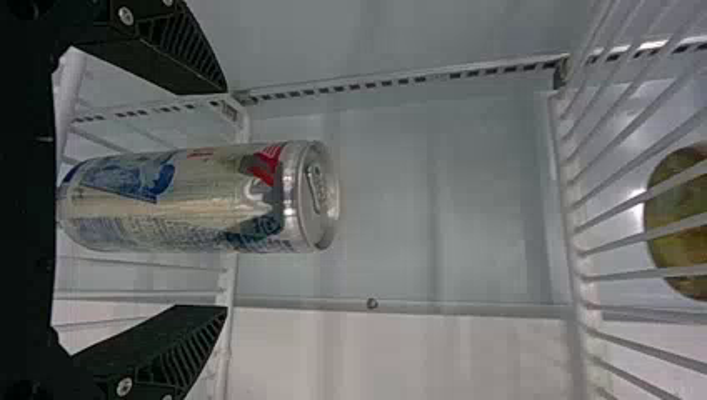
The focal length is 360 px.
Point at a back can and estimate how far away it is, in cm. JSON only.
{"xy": [244, 199], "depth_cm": 15.2}
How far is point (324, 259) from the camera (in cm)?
32.6
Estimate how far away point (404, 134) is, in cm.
32.9
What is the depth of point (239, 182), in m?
0.154
